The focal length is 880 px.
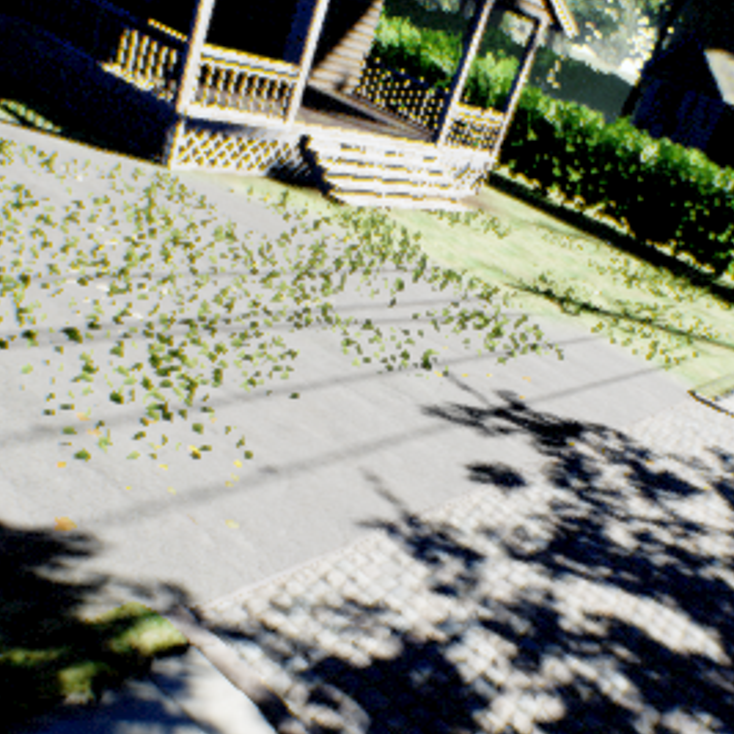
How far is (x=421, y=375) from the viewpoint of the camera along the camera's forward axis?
10.4m

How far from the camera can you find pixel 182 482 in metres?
6.95

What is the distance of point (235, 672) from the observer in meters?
5.17

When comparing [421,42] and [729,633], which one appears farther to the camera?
[421,42]

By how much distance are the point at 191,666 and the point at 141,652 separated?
0.96 ft

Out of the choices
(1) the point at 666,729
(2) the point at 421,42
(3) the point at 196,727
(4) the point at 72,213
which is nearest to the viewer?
(3) the point at 196,727

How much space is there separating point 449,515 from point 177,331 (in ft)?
11.9

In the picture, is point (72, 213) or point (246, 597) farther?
point (72, 213)

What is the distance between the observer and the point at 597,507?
8740 mm

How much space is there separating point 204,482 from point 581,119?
20.9 m

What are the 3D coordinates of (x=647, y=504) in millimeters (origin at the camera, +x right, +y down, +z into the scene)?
(2999, 1466, 9135)

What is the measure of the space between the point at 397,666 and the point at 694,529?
4548 millimetres

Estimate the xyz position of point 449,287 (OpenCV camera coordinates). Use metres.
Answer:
(1.39, -1.29, 14.36)

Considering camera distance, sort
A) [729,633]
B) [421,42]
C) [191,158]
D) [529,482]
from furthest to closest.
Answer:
[421,42], [191,158], [529,482], [729,633]

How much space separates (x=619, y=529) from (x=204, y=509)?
4.10 m

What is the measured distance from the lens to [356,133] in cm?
1849

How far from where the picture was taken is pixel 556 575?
7.29 m

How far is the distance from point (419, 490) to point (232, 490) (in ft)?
5.94

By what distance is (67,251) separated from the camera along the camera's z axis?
10384mm

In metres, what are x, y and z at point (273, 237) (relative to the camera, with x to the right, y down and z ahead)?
(-1.39, -1.97, 13.66)

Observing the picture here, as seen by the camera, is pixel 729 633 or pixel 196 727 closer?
pixel 196 727

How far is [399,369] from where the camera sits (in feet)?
34.2

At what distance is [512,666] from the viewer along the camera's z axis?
601 cm
